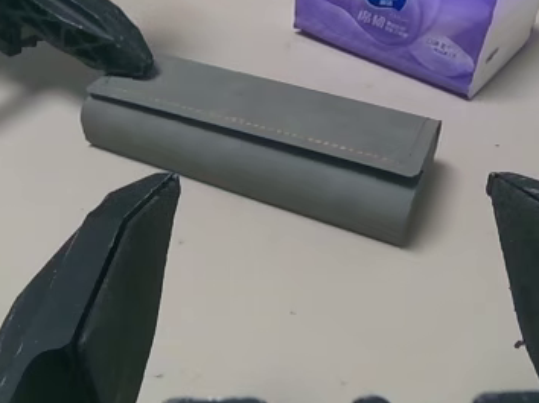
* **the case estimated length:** 15.6 centimeters
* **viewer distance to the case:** 25.2 centimeters
